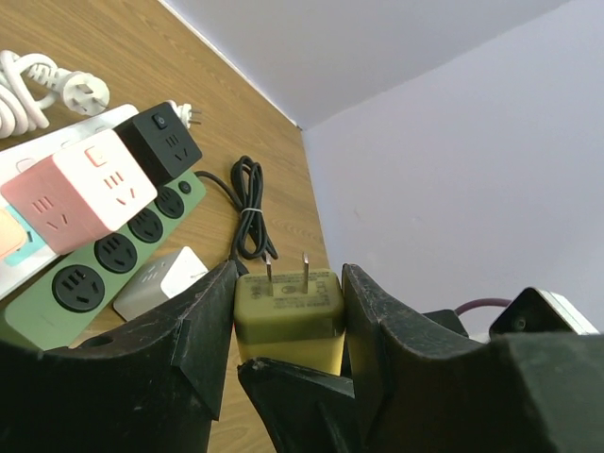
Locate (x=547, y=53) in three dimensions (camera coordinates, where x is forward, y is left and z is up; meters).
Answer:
(0.701, -0.466, 0.342)

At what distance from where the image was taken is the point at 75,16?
38.2 centimetres

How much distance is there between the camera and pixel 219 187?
522 mm

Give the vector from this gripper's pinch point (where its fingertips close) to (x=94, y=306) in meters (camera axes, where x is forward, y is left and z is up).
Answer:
(0.119, 0.148, -0.038)

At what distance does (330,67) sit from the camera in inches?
29.63

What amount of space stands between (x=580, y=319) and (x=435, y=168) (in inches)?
24.32

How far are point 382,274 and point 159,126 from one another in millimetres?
572

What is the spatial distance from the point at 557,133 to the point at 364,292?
73.9 centimetres

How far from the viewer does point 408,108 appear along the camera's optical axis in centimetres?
82.1

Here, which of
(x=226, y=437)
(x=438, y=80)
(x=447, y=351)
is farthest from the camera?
(x=438, y=80)

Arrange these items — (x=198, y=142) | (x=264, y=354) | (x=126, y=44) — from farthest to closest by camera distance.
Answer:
(x=198, y=142) > (x=126, y=44) > (x=264, y=354)

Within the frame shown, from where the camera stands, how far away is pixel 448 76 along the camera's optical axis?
0.789 meters

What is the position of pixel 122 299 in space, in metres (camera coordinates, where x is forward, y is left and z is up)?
(0.314, 0.156, -0.058)

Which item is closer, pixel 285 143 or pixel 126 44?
pixel 126 44

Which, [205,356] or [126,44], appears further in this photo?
[126,44]

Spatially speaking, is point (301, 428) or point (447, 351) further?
point (301, 428)

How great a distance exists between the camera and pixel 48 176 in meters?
0.224

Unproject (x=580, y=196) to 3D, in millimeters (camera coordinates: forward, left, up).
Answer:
(630, -477, 60)

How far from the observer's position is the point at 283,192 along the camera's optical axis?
0.707 meters

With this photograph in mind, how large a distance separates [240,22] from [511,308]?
2.005ft

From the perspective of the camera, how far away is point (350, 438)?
0.148 meters

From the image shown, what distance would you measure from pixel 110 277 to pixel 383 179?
2.090 ft

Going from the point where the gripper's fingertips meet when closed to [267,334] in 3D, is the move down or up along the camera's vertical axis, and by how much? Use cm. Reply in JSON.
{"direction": "down", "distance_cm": 2.0}

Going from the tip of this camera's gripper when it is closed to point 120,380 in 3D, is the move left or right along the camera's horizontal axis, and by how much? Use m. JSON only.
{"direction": "left", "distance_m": 0.022}

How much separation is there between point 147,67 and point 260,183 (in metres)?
0.216

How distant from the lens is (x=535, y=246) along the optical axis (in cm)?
65.1

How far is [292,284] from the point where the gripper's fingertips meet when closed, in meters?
0.012
